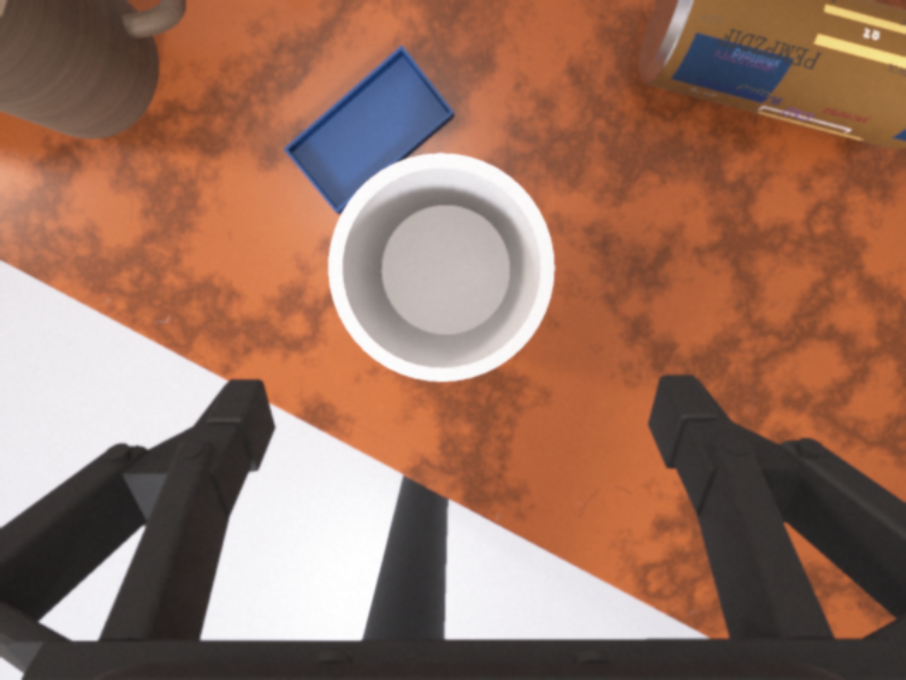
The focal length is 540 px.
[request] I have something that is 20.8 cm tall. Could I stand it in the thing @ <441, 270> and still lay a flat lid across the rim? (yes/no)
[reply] no
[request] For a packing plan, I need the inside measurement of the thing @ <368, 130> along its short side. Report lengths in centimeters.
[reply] 3.8 cm
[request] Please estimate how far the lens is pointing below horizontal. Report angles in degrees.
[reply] 83 degrees
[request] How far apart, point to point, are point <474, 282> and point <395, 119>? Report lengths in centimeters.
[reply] 9.4 cm
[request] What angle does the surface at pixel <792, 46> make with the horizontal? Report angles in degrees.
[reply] 20 degrees
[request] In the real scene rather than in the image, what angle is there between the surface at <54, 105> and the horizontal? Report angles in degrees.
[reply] 90 degrees
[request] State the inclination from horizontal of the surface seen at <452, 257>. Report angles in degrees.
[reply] 0 degrees
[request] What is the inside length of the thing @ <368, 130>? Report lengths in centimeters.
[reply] 7.6 cm
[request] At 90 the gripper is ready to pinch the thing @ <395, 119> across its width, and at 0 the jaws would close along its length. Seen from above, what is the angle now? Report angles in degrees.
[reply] 39 degrees
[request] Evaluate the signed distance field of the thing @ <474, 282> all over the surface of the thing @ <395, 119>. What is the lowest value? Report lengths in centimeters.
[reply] 2.0 cm
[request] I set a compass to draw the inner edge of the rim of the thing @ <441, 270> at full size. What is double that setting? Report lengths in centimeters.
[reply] 6.9 cm
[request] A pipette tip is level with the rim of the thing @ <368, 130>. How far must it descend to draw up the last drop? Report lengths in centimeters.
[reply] 0.8 cm
